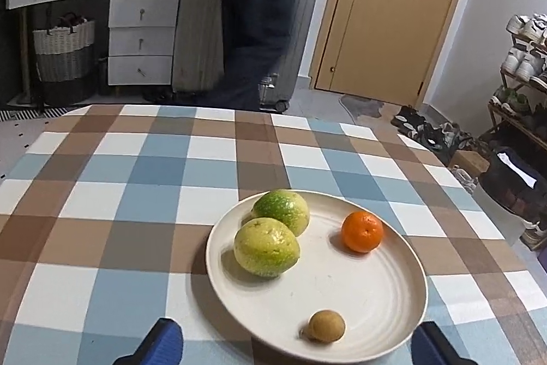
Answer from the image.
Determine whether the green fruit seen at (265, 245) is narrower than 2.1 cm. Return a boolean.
false
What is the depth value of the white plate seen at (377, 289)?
It's about 30.4 cm away.
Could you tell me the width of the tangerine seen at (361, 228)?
Around 4.1 cm, I'd say.
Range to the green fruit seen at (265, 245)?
Estimated at 25.5 cm.
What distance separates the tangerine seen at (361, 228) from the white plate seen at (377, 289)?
About 6.1 cm.
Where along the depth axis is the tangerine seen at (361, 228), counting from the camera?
Its depth is about 32.1 cm.
